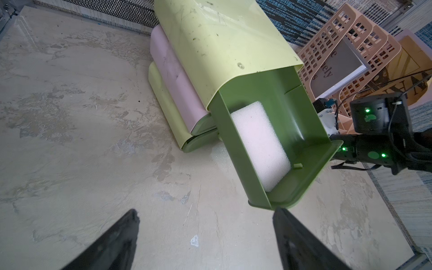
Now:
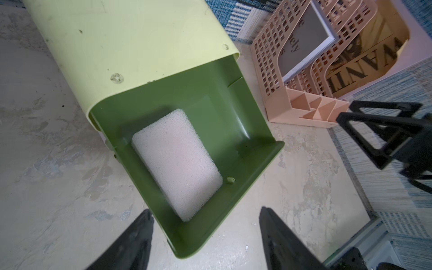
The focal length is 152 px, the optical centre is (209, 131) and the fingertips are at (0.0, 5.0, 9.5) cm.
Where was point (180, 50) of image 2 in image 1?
[270, 55]
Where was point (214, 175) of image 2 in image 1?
[284, 159]
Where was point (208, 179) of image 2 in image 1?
[280, 161]
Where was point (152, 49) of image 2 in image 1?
[255, 52]
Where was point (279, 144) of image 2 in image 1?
[334, 143]
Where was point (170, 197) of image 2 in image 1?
[256, 168]
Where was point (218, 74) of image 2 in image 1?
[278, 83]
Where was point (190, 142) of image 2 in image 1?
[267, 128]
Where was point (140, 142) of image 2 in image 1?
[236, 119]
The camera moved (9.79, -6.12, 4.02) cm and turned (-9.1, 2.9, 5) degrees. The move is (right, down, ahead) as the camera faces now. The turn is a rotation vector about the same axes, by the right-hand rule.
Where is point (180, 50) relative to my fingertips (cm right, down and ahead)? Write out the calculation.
In image 1: (270, 55)
Lens distortion: small
Corrected for the turn = (270, 55) rotated by (9.1, -2.9, -5) degrees = (258, 18)
Shift in x = 258 - 180 = 78 px
Pixels from centre = 258 - 209 = 49 px
Depth = (focal length × move right - pixels from centre × move ahead) / shift = (152 × 9.79 - 49 × 4.02) / 78 = (1488.08 - 196.98) / 78 = 1291.1 / 78 = 16.6 cm
Right of the camera ≈ -3.1 cm
Down from the camera ≈ -8.4 cm
Offset = (right, down, depth) - fingertips = (-3.1, -8.4, 16.6) - (0.0, 5.0, 9.5) = (-3.1, -13.4, 7.1) cm
Between the fingers? no
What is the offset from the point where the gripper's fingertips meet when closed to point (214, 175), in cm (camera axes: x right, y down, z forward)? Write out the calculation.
In image 1: (284, 159)
Lens distortion: small
Corrected for the turn = (284, 159) rotated by (9.1, -2.9, -5) degrees = (275, 128)
Shift in x = 275 - 214 = 61 px
Pixels from centre = 275 - 209 = 66 px
Depth = (focal length × move right - pixels from centre × move ahead) / shift = (152 × 9.79 - 66 × 4.02) / 61 = (1488.08 - 265.32) / 61 = 1222.76 / 61 = 20.0 cm
Right of the camera ≈ 0.7 cm
Down from the camera ≈ 5.5 cm
Offset = (right, down, depth) - fingertips = (0.7, 5.5, 20.0) - (0.0, 5.0, 9.5) = (0.7, 0.5, 10.5) cm
Between the fingers? no
